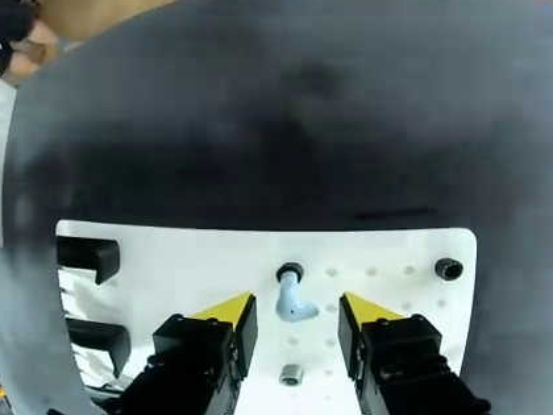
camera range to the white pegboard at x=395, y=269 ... 5 inches
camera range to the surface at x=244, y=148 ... 6 inches
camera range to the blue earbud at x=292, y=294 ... 4 inches
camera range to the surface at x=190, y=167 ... 6 inches
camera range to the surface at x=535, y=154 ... 5 inches
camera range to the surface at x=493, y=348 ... 5 inches
